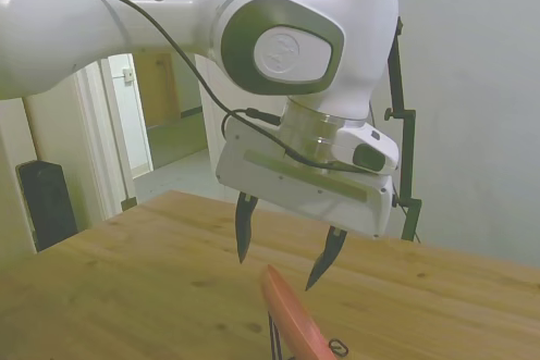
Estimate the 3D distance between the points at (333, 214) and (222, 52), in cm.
21.7
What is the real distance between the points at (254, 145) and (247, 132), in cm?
1.6
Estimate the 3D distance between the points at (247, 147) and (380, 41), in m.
0.179
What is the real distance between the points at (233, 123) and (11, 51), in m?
0.248
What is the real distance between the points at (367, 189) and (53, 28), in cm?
33.1
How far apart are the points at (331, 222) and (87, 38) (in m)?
0.312
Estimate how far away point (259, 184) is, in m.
0.486
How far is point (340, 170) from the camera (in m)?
0.437
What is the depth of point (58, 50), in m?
0.347
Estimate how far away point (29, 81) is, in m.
0.338
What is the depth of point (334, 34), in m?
0.368
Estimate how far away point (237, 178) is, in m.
0.495
